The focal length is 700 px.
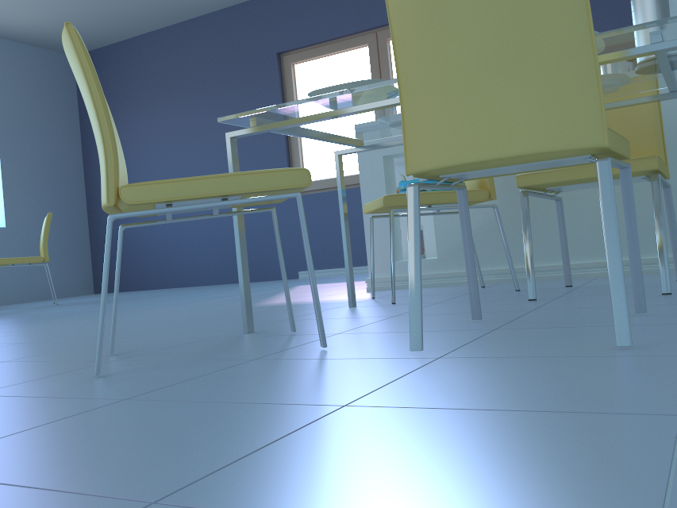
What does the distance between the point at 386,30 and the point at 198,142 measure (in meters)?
2.05

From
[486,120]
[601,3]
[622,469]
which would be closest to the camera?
[622,469]

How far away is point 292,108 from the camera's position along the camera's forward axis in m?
1.80

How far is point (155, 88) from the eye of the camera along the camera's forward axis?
674 centimetres

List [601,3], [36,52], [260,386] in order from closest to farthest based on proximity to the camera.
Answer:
[260,386]
[601,3]
[36,52]

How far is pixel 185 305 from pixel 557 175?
85.4 inches

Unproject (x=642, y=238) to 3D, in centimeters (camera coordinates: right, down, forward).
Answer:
(118, -6, 276)

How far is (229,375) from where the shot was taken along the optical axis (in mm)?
1243

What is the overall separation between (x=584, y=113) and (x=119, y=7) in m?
5.70

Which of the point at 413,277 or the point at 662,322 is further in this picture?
the point at 662,322

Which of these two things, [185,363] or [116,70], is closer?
[185,363]

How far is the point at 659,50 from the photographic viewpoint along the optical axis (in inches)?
55.6

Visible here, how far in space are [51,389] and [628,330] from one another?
3.27 ft

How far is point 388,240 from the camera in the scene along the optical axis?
10.7 ft

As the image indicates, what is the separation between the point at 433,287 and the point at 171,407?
2251 millimetres

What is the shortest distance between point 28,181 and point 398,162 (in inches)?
177

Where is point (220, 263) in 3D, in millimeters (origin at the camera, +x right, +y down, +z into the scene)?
(-1091, 84, 6463)

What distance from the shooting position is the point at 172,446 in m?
0.78

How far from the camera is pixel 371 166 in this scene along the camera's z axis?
10.8 feet

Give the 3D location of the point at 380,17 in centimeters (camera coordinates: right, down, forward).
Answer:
(34, -189, 560)

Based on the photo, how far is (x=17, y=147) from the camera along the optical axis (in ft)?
21.5

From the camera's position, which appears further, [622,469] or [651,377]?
[651,377]

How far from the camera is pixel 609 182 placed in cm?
118
